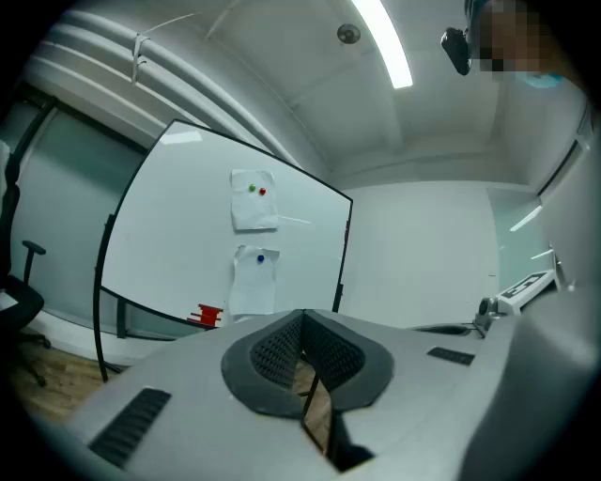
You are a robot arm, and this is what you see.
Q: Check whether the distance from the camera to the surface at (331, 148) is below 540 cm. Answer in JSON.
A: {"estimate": true}
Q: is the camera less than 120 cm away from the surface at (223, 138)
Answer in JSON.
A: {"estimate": true}
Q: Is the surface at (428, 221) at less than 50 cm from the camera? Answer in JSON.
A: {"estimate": false}
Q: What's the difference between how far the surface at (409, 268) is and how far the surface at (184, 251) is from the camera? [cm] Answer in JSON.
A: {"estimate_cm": 80}
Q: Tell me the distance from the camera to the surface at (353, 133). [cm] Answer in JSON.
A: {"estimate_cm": 186}
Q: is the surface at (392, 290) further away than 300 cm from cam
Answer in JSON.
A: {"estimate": false}
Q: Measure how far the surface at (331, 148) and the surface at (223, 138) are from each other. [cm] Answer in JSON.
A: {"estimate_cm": 221}
